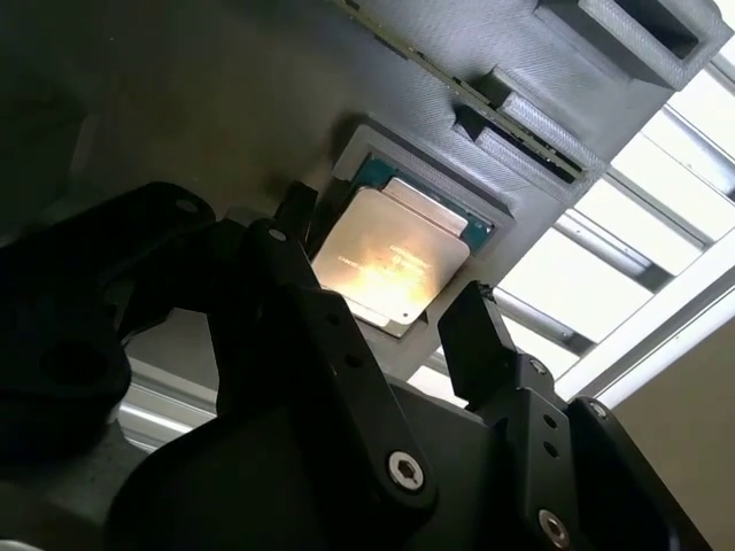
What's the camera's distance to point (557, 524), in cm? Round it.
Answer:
7
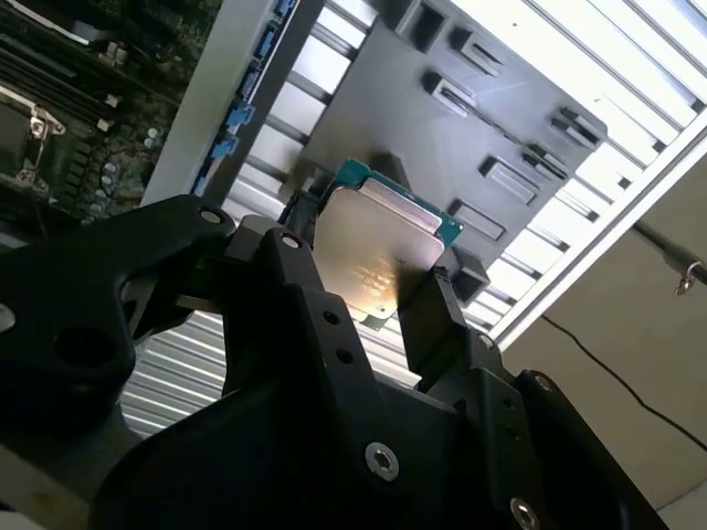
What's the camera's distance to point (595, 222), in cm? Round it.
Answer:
43
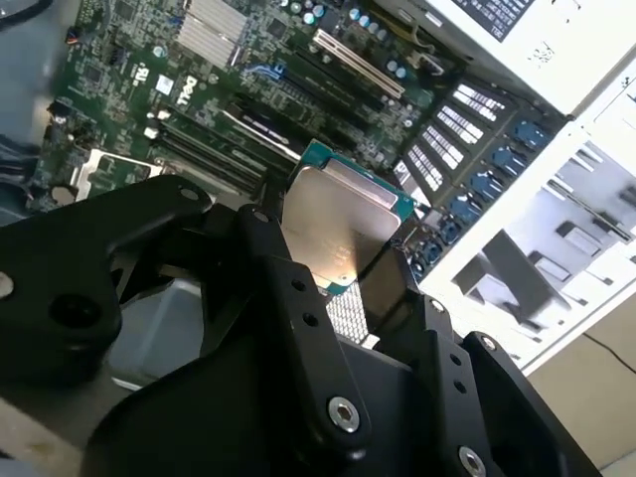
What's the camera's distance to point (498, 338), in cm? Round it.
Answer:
54
